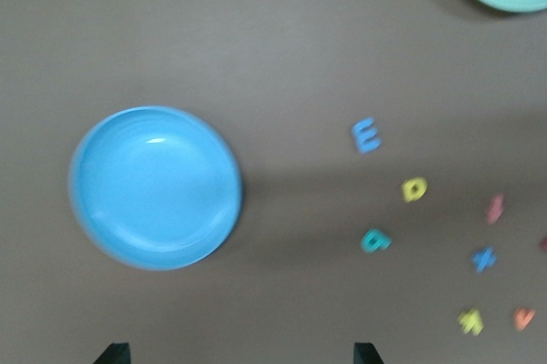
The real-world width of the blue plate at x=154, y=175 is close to 20.2 cm.
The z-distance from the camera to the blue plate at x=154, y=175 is 46.3 cm.
